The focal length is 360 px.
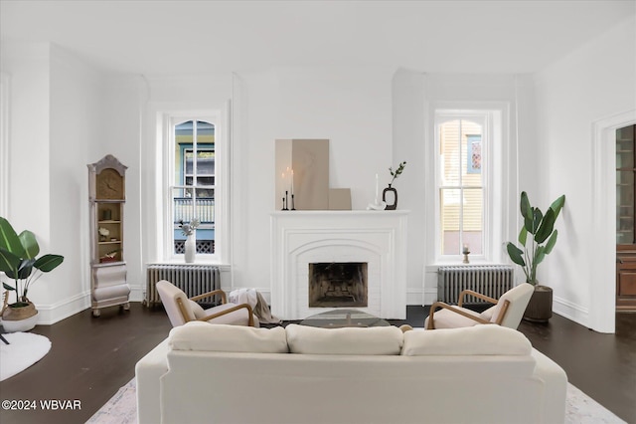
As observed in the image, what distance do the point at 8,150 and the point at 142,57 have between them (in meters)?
1.98

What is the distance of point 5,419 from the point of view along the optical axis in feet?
7.96

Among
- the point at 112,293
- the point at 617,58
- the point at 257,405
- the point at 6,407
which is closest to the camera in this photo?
the point at 257,405

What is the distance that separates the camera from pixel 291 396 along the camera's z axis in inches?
72.8

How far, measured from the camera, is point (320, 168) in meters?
4.96

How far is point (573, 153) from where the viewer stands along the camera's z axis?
179 inches

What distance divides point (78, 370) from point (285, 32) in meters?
3.90

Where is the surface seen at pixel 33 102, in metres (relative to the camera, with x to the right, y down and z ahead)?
(-3.48, -1.34, 4.38)

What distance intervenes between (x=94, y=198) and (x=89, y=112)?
51.7 inches

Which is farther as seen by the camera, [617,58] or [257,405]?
[617,58]

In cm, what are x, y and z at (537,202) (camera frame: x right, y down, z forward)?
(325, -14, 530)

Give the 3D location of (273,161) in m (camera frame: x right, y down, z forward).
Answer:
(-0.64, -0.73, 5.18)

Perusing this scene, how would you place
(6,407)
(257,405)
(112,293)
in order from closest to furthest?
(257,405) < (6,407) < (112,293)

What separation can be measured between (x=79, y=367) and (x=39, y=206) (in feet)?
7.42

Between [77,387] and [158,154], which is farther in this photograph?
[158,154]

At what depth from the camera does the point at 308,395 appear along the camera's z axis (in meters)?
1.84

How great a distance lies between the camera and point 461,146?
555 centimetres

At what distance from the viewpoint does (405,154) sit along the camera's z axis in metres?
5.23

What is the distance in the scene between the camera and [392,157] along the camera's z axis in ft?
16.6

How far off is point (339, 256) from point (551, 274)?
3057mm

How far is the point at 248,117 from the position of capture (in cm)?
525

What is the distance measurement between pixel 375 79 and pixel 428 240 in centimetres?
245

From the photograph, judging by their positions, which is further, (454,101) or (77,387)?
(454,101)
